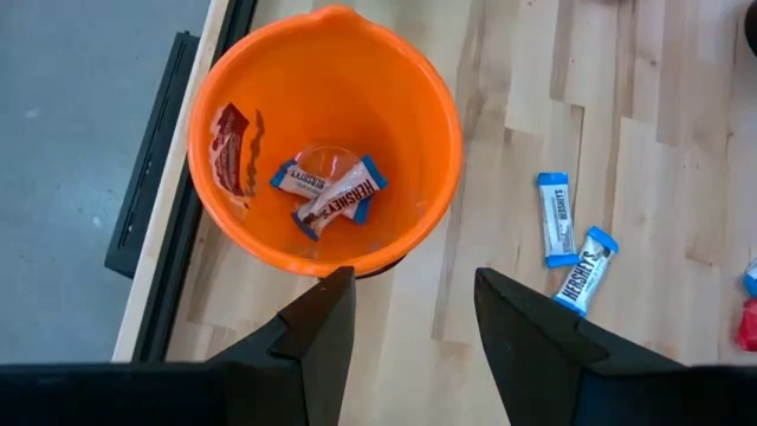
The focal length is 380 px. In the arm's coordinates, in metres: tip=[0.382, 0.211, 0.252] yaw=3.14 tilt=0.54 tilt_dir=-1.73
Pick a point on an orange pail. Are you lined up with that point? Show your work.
Orange pail: at (324, 82)
Going straight down, the gripper lands at: (369, 285)
Error right in the image: about -0.040 m
Error up in the image: about 0.154 m
Image right, in the arm's axes = (cos(yaw), sin(yaw)) = (cos(3.14), sin(3.14)) = (-1.000, 0.002)
Image up, in the arm's axes = (-sin(yaw), cos(yaw)) = (-0.002, -1.000)
Move = error right * image right + error up * image up = -0.040 * (-1.000, 0.002) + 0.154 * (-0.002, -1.000) = (0.040, -0.154) m
Goal = tip + move = (0.382, 0.211) + (0.040, -0.154) = (0.422, 0.057) m
Distance to move = sqrt(0.040^2 + (-0.154)^2) = 0.159 m
Lined up (within 0.02 m)? 0.159 >= 0.02, so no
